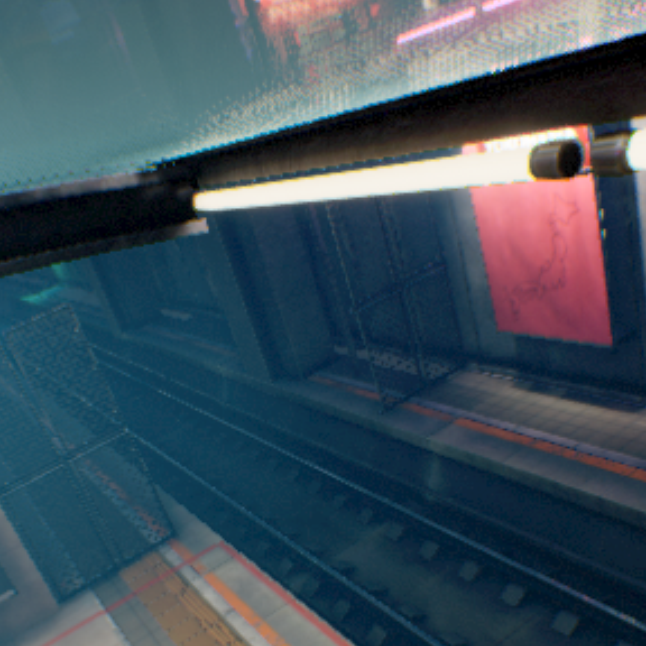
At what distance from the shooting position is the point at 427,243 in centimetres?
1670

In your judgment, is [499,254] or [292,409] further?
[292,409]

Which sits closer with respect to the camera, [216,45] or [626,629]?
[626,629]

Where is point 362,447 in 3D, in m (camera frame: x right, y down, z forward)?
(0.88, 2.98, 16.53)

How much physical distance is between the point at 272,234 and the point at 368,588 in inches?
381

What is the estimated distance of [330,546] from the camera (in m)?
13.8

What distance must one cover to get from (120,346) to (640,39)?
25.3 m

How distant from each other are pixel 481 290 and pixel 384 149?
13762mm

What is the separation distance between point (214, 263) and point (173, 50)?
5.00 metres

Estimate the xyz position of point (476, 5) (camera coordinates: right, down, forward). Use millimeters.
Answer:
(2532, -5168, 13815)

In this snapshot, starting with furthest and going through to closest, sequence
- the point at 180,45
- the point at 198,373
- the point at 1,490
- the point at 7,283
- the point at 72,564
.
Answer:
the point at 7,283 > the point at 198,373 > the point at 180,45 > the point at 72,564 > the point at 1,490

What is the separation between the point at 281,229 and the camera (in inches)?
740

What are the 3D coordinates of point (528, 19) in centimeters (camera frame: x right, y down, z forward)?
(322, -467, 1307)

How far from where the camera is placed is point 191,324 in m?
28.8

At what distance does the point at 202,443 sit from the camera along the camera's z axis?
2053cm

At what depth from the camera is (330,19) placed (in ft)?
142

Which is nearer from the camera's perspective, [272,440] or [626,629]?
[626,629]

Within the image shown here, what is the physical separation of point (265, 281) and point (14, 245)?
15.6 m

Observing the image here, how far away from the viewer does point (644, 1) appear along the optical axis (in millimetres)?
6125

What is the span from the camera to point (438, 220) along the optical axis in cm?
1613

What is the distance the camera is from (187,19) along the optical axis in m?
17.1

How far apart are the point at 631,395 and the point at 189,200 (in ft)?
38.4

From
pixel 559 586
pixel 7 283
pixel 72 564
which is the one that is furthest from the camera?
pixel 7 283
